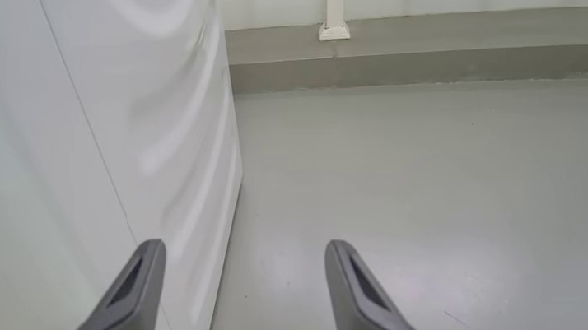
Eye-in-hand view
### I'd like the distance from the camera to the low kerb at [446, 48]. A rough figure will do. Spell it out.
ninety-seven centimetres

### I'd like the distance from the camera to the spot at [284, 160]. A rough figure will do. Spell it out.
seventy-six centimetres

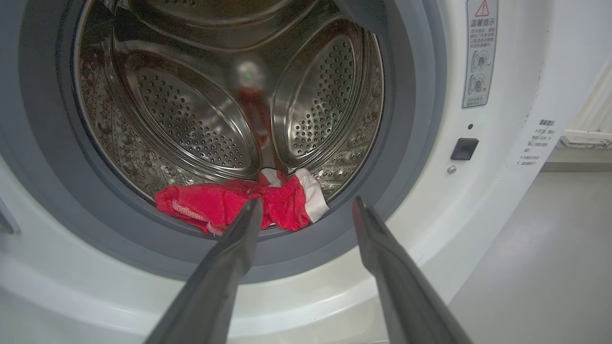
### I'd like the distance from the camera to the clothes at [215, 208]. A rough figure will do. Spell it out.
twenty-eight centimetres

### I'd like the distance from the camera to the steel drum at [201, 114]. A rough figure will do. Spell it out.
fifty centimetres

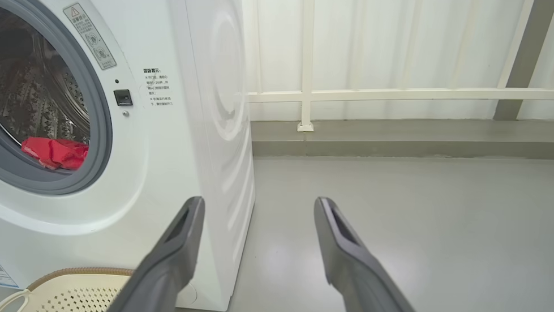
### I'd like the distance from the camera to the white railing at [398, 94]. A rough figure will do. Spell it out.
one hundred twenty-seven centimetres

### I'd like the distance from the camera to the spot at [255, 172]. A rough figure will do. Spell it out.
one hundred twelve centimetres

